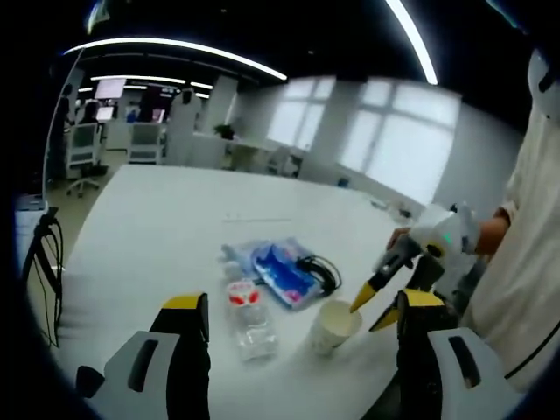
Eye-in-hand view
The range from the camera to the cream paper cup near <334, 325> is 0.22 m.
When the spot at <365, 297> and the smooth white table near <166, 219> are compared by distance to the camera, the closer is the spot at <365, 297>.
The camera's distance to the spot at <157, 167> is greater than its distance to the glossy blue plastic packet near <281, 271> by 0.36 m.
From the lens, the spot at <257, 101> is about 4.74 m away.
